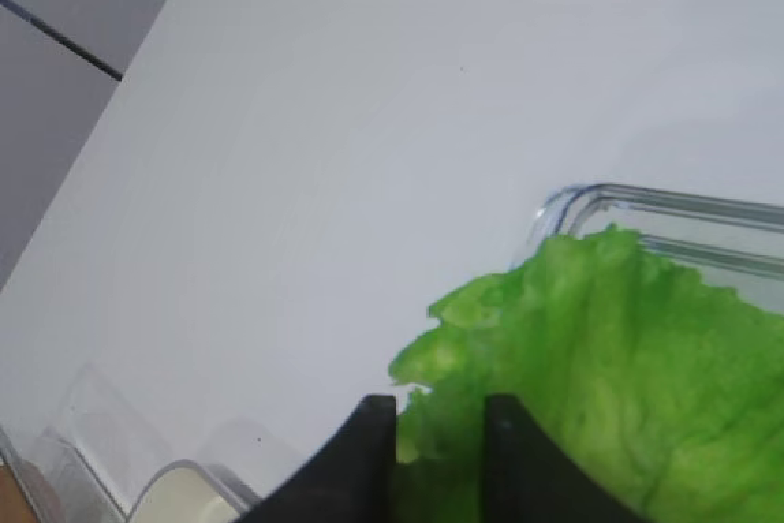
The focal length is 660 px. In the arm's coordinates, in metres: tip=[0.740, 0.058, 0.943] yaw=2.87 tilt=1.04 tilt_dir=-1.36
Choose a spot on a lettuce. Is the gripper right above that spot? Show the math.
Lettuce: pixel (656, 411)
Going straight down, the gripper lands at: (438, 443)
Offset right in the image: about 0.024 m
Offset up in the image: about 0.014 m
Image right, in the arm's axes = (cos(yaw), sin(yaw)) = (cos(2.87), sin(2.87)) = (-0.963, 0.268)
Image up, in the arm's axes = (-sin(yaw), cos(yaw)) = (-0.268, -0.963)
Move = offset right * image right + offset up * image up = 0.024 * (-0.963, 0.268) + 0.014 * (-0.268, -0.963) = (-0.027, -0.007) m
Target = tip + move = (0.740, 0.058) + (-0.027, -0.007) = (0.713, 0.051) m
Length of the move = sqrt((-0.027)^2 + (-0.007)^2) = 0.028 m
Lined up (within 0.02 m)? 0.028 >= 0.02, so no
